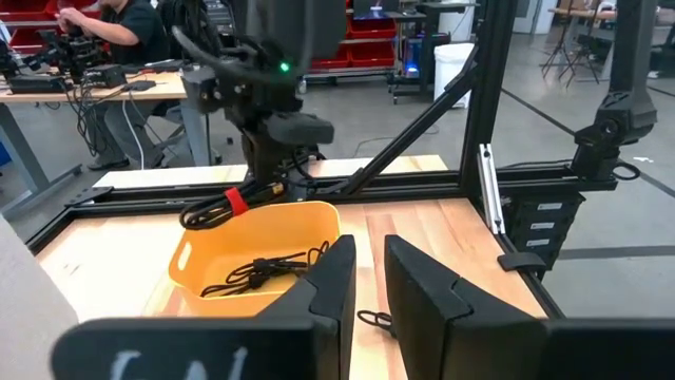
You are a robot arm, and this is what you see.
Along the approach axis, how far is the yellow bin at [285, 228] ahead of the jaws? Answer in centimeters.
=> roughly 35.7 cm
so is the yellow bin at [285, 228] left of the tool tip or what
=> yes
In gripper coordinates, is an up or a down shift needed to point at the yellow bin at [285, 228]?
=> down
